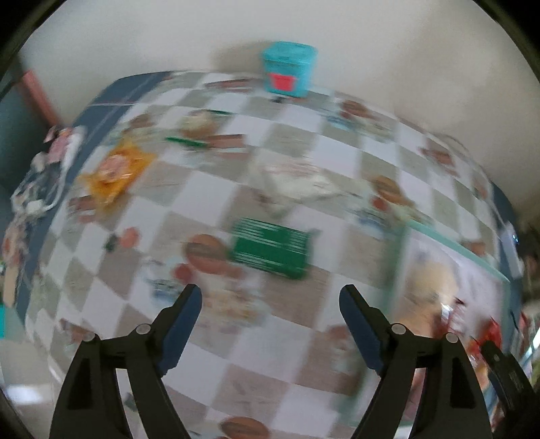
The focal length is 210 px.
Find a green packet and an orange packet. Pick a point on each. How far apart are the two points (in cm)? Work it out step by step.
Green packet: at (273, 250), depth ≈ 18.5 cm
Orange packet: at (114, 172), depth ≈ 20.3 cm
Gap across the image ≈ 22.1 cm
Depth gap = 20.3 − 18.5 = 1.8 cm
Straight-line distance = √(gap across the image² + depth gap²) = √(22.1² + 1.8²) = 22.2 cm
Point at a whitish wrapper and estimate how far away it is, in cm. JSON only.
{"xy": [297, 182], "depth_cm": 21.8}
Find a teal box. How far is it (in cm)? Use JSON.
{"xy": [288, 69], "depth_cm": 24.7}
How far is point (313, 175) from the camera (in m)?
0.223
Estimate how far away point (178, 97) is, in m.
0.311
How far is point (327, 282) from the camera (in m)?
0.200
